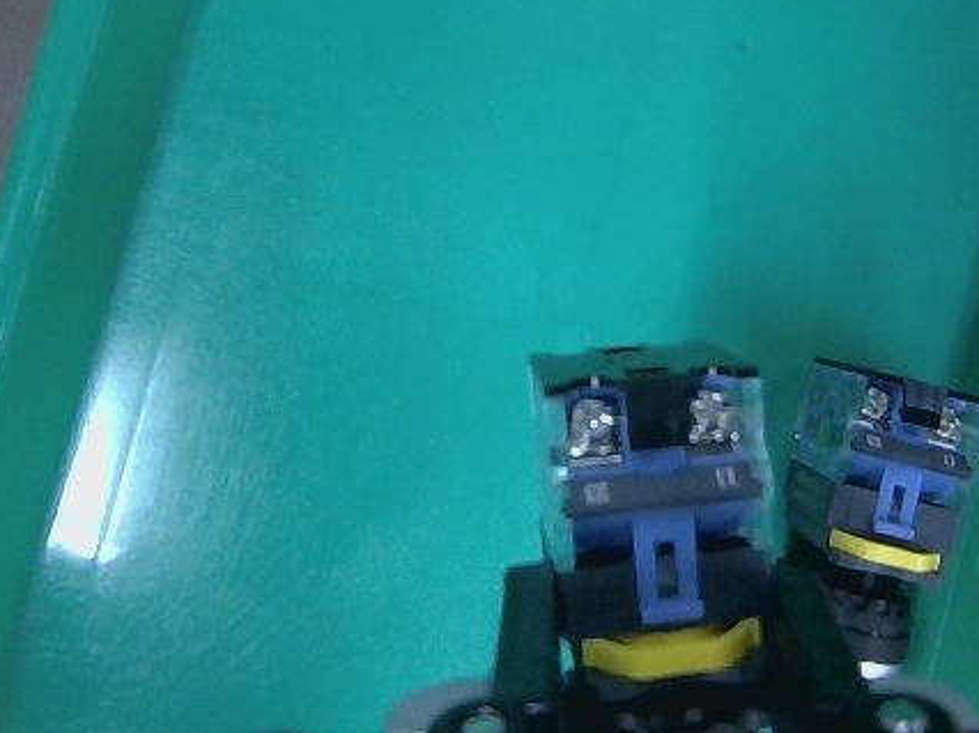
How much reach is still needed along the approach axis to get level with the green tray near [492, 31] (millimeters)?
roughly 108 mm
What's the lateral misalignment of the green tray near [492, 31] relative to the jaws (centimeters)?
left: 3 cm
